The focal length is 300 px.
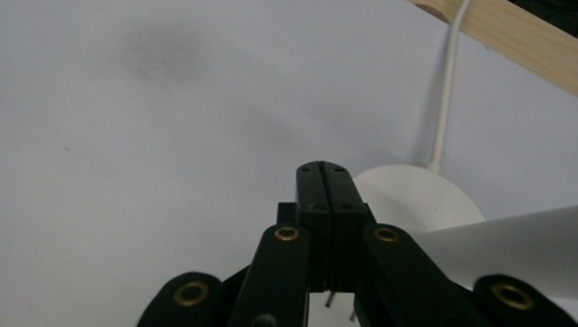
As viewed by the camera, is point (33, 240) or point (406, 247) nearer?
point (406, 247)

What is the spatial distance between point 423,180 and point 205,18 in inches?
7.41

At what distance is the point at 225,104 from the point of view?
197 millimetres

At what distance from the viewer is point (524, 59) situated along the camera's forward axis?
9.33 inches

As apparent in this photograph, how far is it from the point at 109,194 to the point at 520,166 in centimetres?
26.6

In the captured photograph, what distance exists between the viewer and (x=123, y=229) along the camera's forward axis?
166mm

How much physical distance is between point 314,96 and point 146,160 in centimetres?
11.6

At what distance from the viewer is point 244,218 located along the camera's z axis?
17.4 centimetres

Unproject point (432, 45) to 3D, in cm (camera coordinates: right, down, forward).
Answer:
(11.3, -9.2, 23.1)

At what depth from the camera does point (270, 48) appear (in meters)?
0.215

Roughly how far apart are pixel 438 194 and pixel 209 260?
0.438ft

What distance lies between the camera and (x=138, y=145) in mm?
183

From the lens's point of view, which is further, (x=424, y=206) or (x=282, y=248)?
(x=424, y=206)

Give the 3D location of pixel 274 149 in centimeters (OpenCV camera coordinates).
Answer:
(-0.9, -0.9, 19.0)

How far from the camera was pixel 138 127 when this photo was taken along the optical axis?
187 millimetres

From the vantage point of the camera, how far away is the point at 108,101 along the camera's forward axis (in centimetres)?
19.0

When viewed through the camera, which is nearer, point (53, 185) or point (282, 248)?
point (282, 248)
